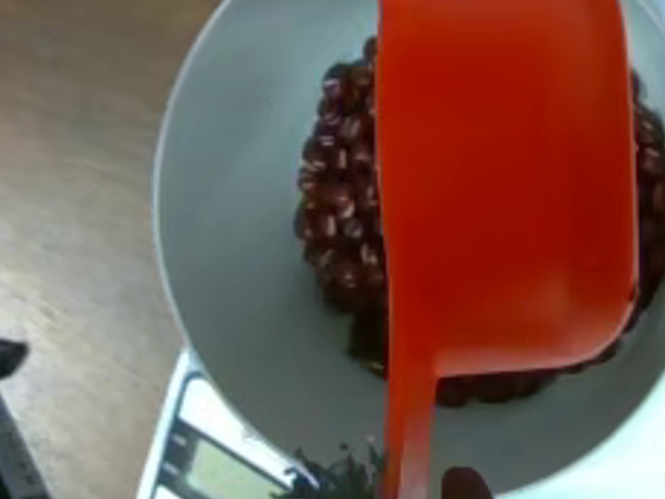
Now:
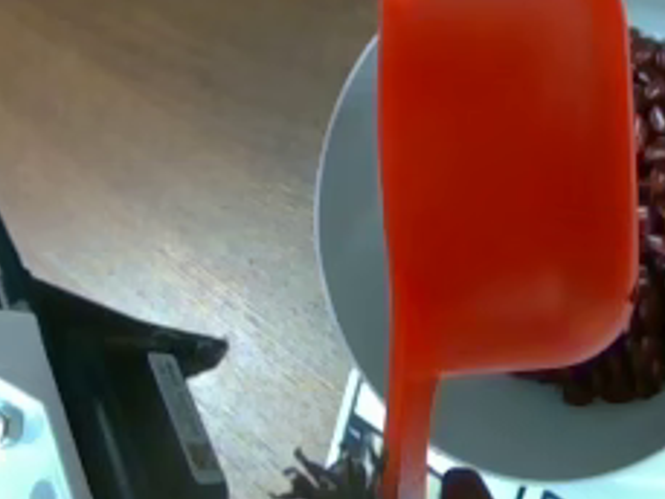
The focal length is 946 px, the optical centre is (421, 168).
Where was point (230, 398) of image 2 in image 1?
[21, 403]
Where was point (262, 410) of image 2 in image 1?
[60, 416]
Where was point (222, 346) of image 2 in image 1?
[22, 350]
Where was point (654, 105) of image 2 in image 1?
hidden
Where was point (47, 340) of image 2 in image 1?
out of view
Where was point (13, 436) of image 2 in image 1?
out of view
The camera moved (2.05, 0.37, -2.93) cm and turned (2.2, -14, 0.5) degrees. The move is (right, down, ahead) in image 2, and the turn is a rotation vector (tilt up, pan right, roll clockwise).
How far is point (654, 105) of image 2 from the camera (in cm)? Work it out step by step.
In image 1: hidden, so can't triangulate
Estimated depth ≈ 23.0 cm
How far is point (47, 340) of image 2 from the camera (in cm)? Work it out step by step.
In image 1: out of view, so can't triangulate
Estimated depth ≈ 18.5 cm
